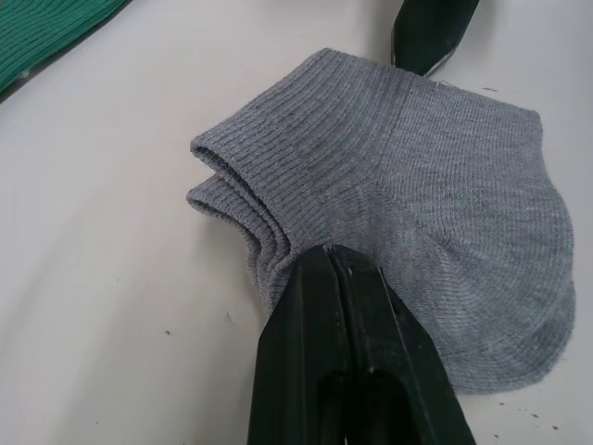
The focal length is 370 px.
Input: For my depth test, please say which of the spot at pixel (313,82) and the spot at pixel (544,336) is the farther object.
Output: The spot at pixel (313,82)
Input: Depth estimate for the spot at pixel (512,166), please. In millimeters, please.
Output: ~108 mm
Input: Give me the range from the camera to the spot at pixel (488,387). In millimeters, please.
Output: ~77 mm
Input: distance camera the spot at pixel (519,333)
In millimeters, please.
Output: ~80 mm
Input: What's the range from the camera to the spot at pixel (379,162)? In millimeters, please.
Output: ~105 mm
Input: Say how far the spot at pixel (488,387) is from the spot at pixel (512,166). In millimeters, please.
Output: ~65 mm
